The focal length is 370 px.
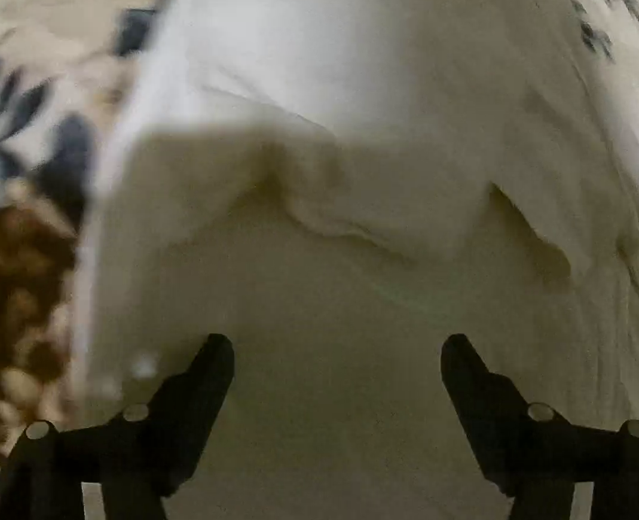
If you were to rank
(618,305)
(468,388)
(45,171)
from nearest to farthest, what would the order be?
(468,388)
(45,171)
(618,305)

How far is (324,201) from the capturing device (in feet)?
0.465

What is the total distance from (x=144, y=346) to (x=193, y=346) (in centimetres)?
1.9

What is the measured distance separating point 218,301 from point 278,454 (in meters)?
0.064

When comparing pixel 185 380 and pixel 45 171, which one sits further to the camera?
pixel 45 171

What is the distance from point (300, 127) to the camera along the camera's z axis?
0.139 metres

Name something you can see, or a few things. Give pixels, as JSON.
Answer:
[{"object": "white garment", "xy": [333, 75]}]

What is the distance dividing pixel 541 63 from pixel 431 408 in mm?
232

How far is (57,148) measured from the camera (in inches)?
4.86

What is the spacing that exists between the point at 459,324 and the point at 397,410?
0.048m

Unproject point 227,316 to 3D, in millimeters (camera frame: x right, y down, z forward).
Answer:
(-34, 21, 131)

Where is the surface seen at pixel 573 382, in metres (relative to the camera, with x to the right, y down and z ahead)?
(0.150, 0.075, 0.172)

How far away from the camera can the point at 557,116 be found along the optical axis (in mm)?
188

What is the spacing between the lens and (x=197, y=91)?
0.135 metres

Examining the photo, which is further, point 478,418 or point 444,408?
point 444,408

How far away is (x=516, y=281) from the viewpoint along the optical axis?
16.8 centimetres

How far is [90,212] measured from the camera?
4.84 inches

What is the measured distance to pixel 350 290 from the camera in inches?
5.68
